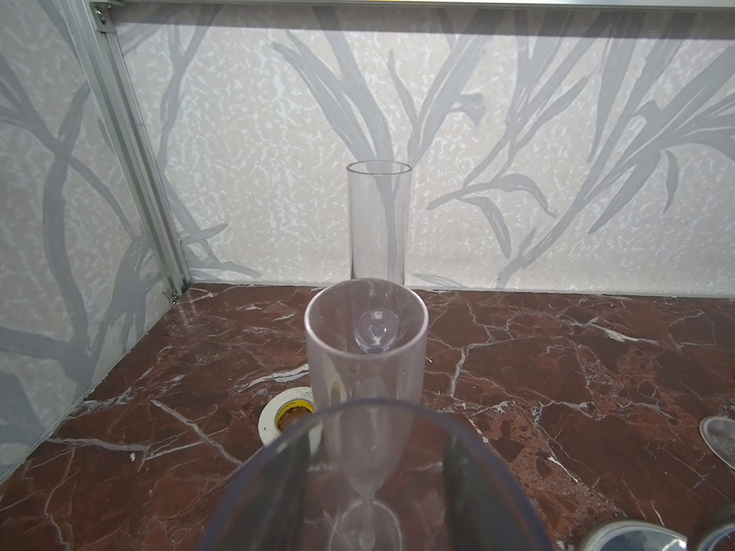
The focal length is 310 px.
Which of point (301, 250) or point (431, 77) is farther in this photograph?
point (301, 250)

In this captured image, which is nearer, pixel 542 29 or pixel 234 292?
pixel 542 29

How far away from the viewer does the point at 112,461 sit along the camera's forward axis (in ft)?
0.983

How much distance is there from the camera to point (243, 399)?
35.5cm

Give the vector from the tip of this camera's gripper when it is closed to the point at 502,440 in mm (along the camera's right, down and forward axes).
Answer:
(135, 106, 216)

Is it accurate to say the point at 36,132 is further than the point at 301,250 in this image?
No

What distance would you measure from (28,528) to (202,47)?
20.07 inches

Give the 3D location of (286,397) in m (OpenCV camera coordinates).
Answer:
(-0.089, 0.126, 0.344)

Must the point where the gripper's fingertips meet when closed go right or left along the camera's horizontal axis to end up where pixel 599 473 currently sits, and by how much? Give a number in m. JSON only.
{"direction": "right", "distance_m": 0.215}

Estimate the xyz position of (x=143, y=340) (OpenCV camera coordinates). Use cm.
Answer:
(-30.8, 8.3, 43.7)

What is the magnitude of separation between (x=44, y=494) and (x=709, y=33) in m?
0.870

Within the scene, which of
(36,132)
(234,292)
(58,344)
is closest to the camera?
(36,132)

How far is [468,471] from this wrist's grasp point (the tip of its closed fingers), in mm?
32

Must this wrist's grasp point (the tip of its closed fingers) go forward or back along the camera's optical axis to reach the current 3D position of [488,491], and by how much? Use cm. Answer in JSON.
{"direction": "back", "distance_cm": 1.9}

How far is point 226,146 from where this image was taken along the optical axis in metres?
0.485

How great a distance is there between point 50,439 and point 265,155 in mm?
402

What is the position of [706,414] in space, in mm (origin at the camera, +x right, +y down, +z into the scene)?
(375, 144, 329)

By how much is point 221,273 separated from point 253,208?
147 mm

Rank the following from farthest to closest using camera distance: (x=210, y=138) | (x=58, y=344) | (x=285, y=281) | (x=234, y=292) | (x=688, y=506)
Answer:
(x=285, y=281), (x=234, y=292), (x=210, y=138), (x=58, y=344), (x=688, y=506)

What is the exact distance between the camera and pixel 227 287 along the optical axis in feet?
1.789

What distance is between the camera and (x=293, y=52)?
422 mm

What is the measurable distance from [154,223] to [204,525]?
426 millimetres

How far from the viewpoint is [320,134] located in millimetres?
470

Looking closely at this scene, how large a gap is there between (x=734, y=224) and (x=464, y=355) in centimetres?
52.6

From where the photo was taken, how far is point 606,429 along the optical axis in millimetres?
317

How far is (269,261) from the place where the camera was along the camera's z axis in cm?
57.6

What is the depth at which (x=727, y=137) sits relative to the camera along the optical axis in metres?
0.439
